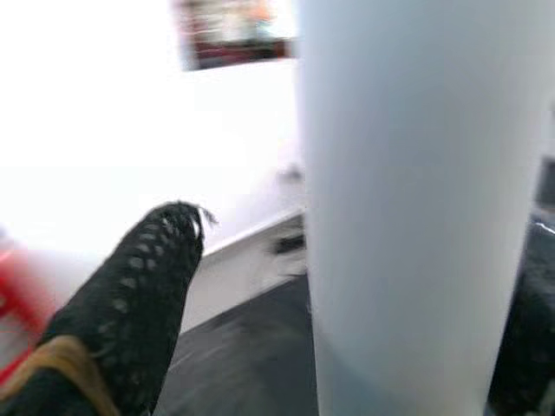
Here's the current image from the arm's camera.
Is the spot at (416, 379) or the spot at (275, 326) the nearer one? Reply in plain English.
Answer:
the spot at (416, 379)
For the log: distance between the spot at (454, 386) and the spot at (526, 269)? Reply in plain English.
Answer:
~2.4 cm
what is distance of the spot at (380, 376) to the camera
Reply in plain English.
Answer:
It's 6.1 cm away.
Tell me how far it is between the spot at (275, 326) and the spot at (166, 222). Reply in plain English.
Answer:
approx 25.3 cm
In this picture, how far from the camera is the spot at (526, 269)? Reply in plain English.
Answer:
Maybe 6.2 cm.
depth from camera for the spot at (166, 222)
Reply in plain English.
Answer:
Roughly 7.8 cm.
